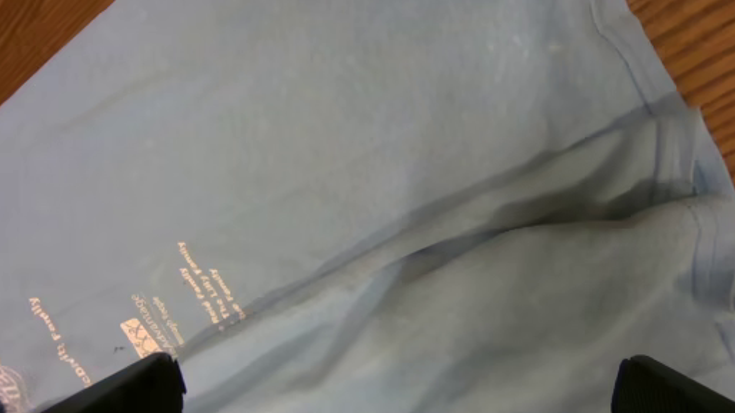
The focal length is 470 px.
Query: Checking: how far is the surface at column 162, row 296 from my camera right now?
A. 0.45 m
B. 0.29 m
Result: B
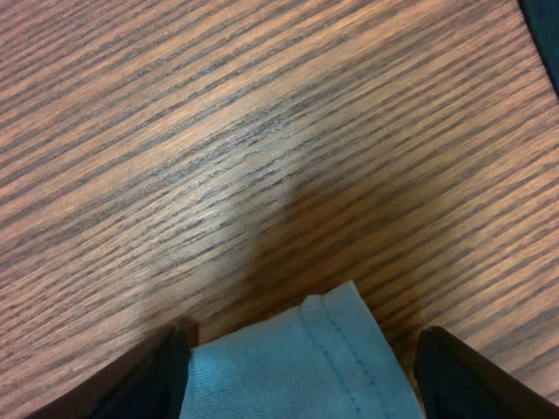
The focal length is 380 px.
Query: Checking: how far is the surface at column 62, row 222 from my camera right now?
A. 0.11 m
B. 0.18 m
Result: A
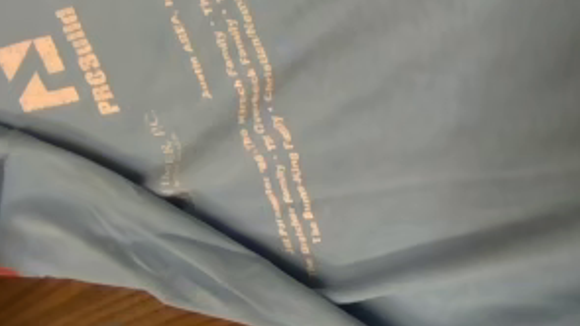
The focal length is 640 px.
Query: Checking: how far is the surface at column 425, row 181 from my camera right now?
A. 0.28 m
B. 0.16 m
Result: A
